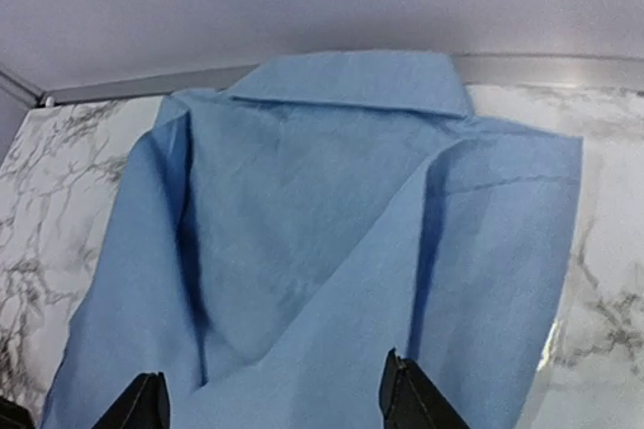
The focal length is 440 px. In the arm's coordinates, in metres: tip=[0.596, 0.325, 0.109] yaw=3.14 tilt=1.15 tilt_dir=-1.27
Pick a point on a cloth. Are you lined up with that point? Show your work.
Cloth: pixel (322, 215)
Spot straight below the gripper: (362, 404)
Gap right in the image ≈ -0.013 m
Gap up in the image ≈ 0.085 m
Image right, in the arm's axes = (cos(yaw), sin(yaw)) = (cos(3.14), sin(3.14)) = (-1.000, 0.002)
Image up, in the arm's axes = (-sin(yaw), cos(yaw)) = (-0.002, -1.000)
Move = gap right × image right + gap up × image up = -0.013 × (-1.000, 0.002) + 0.085 × (-0.002, -1.000) = (0.013, -0.085) m
Goal = tip + move = (0.596, 0.325) + (0.013, -0.085) = (0.609, 0.240) m
Distance to move = √(0.013² + (-0.085)²) = 0.086 m
Lined up (within 0.02 m)? 0.086 ≥ 0.02, so no
